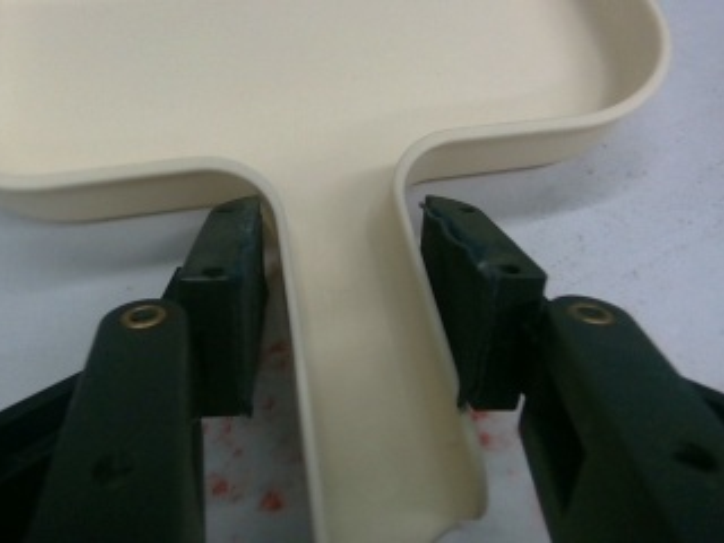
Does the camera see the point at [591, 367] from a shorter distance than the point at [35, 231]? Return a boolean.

true

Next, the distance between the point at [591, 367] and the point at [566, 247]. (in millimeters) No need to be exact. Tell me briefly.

~61 millimeters

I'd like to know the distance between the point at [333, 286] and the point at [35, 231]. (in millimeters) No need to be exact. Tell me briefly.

69 millimeters or so.

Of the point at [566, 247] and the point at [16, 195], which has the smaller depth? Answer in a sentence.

That's the point at [16, 195].

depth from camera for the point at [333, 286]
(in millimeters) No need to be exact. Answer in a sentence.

Its depth is about 101 millimeters.

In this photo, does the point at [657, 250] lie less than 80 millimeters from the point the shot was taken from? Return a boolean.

false

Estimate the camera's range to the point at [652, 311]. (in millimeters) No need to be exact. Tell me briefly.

116 millimeters from the camera.

